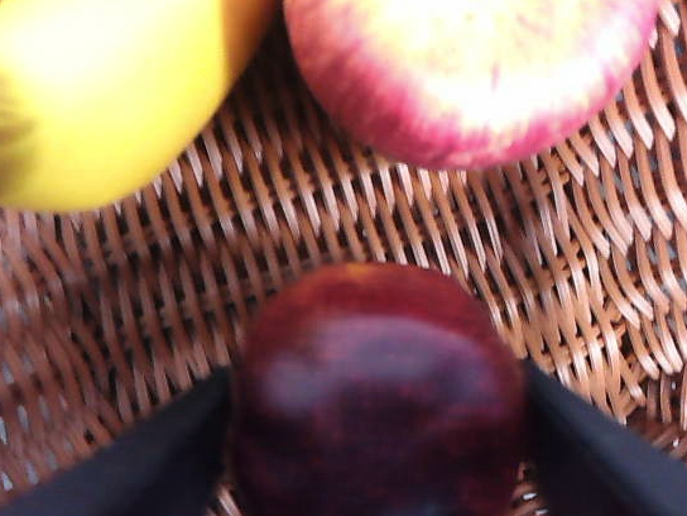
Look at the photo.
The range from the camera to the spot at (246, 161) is 0.15 meters.
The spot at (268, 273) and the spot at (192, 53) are 0.06 meters apart.
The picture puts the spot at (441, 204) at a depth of 0.15 meters.
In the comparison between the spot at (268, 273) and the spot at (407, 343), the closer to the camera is the spot at (407, 343).
